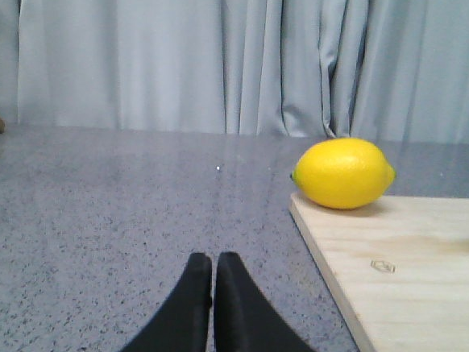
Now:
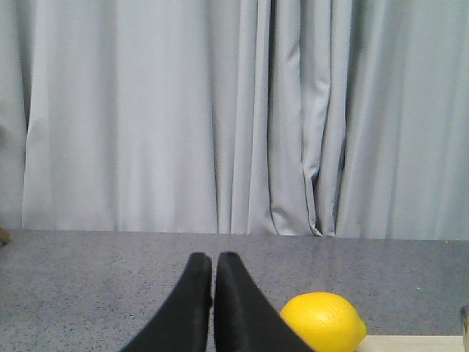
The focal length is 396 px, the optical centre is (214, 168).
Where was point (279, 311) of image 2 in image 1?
[292, 184]
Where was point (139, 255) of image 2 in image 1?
[142, 145]
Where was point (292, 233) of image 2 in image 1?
[304, 134]
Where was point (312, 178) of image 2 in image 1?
[329, 68]
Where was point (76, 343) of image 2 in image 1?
[75, 200]
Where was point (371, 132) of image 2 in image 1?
[395, 19]
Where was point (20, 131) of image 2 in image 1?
[12, 12]
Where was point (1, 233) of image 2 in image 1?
out of view
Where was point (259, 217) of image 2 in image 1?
[269, 116]
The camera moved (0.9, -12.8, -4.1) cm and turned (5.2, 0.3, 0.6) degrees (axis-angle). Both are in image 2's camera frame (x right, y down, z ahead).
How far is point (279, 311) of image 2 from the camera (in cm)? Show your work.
Match in image 1: (292, 184)
Lens distortion: small
Without the rotation = (292, 184) rotated by (-5.2, -0.3, -0.6) degrees = (291, 219)
Parallax in y = 219 - 311 = -92 px
Pixels from centre = 219 - 168 = 51 px
Depth = (focal length × move down - pixels from centre × move ahead) / parallax = (396 × (-12.8) - 51 × (-4.1)) / (-92) = (-5068.8 - (-209.1)) / (-92) = -4859.7 / (-92) = 52.8 cm
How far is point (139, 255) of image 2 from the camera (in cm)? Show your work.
Match in image 1: (142, 145)
Lens distortion: small
Without the rotation = (142, 145) rotated by (-5.2, -0.3, -0.6) degrees = (140, 182)
Parallax in y = 182 - 255 = -73 px
Pixels from centre = 182 - 168 = 14 px
Depth = (focal length × move down - pixels from centre × move ahead) / parallax = (396 × (-12.8) - 14 × (-4.1)) / (-73) = (-5068.8 - (-57.4)) / (-73) = -5011.4 / (-73) = 68.6 cm
